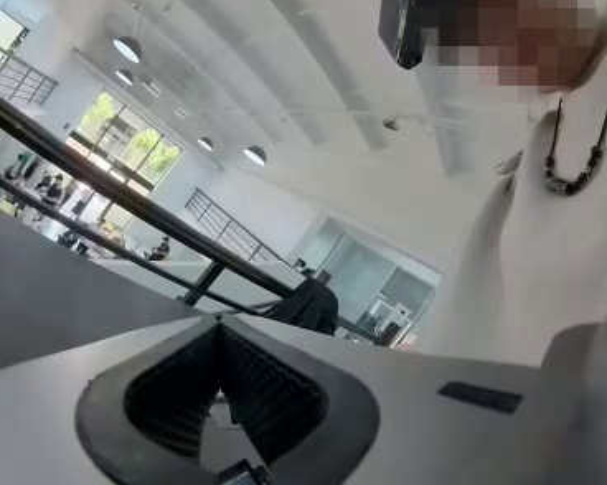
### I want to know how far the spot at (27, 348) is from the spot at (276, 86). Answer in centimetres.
457.9 cm

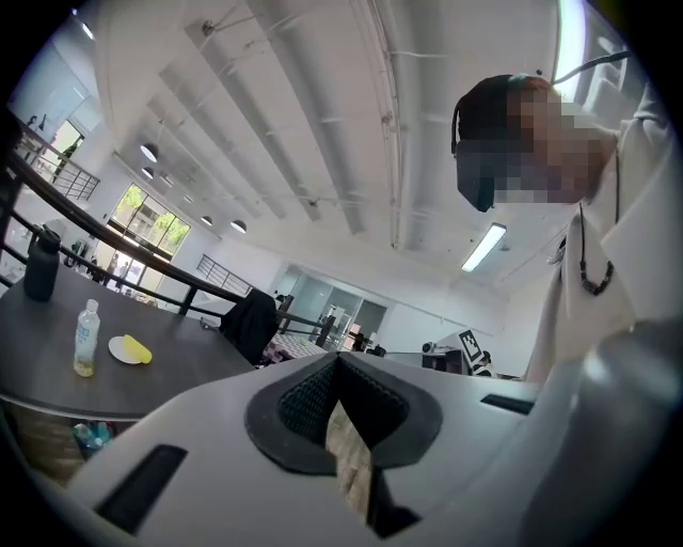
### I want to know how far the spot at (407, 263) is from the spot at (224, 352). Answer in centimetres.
378.9 cm

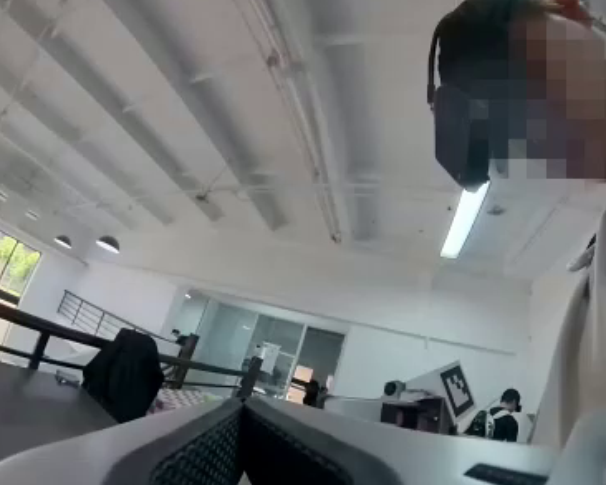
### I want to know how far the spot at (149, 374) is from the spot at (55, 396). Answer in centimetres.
49.3 cm

